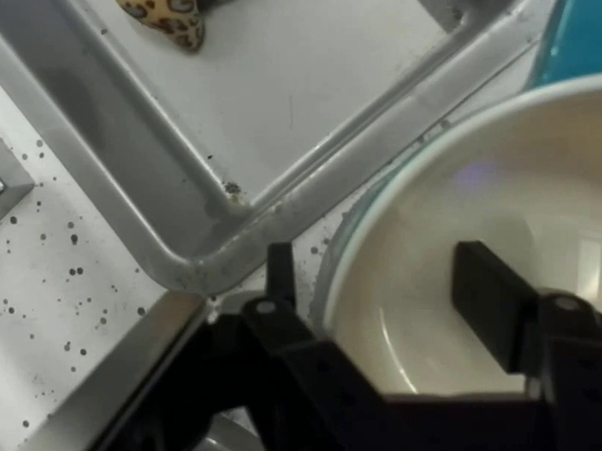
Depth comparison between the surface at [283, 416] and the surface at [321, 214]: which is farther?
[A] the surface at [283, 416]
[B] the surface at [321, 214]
[B] the surface at [321, 214]

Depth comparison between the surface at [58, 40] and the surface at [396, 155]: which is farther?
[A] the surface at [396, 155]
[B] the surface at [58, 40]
[B] the surface at [58, 40]

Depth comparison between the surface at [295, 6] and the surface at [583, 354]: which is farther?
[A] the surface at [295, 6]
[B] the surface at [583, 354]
[A] the surface at [295, 6]

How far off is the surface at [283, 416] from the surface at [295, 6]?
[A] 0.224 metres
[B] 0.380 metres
[A] 0.224 metres

